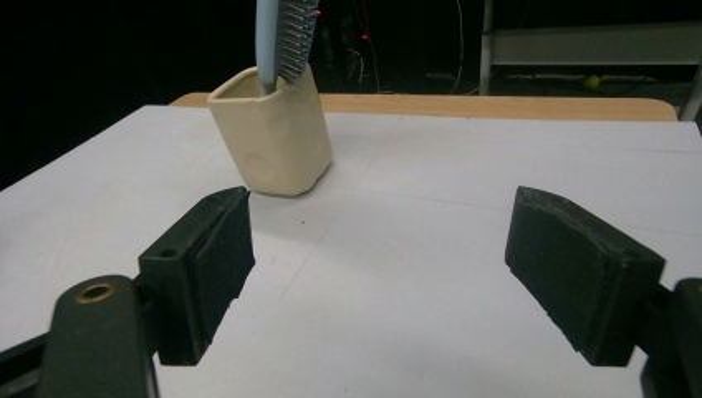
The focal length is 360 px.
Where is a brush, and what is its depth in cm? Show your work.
Location: (285, 17)
Edges: (255, 48), (310, 48)
Apparent size = 310 - 255 = 55 px
True size ≈ 4.4 cm
Distance = focal length * true size / apparent size = 360 * 4.4 / 55 = 28.8 cm
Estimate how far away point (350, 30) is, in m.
1.957
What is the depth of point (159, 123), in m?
0.593
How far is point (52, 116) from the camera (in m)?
1.115
